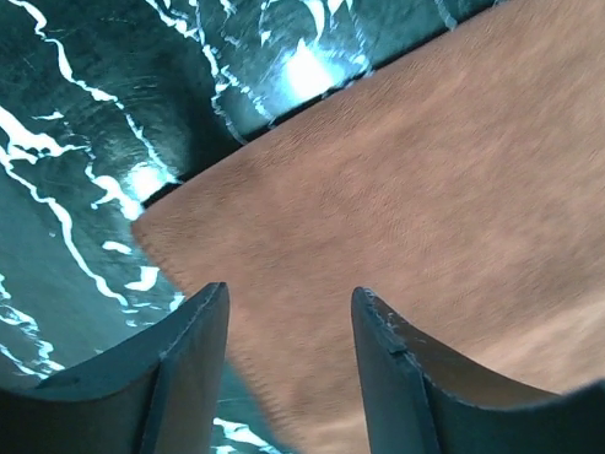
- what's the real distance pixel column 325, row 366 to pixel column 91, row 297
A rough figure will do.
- About 5in
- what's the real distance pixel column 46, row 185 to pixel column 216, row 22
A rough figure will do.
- About 4in
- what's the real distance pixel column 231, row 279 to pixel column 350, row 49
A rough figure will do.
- About 5in
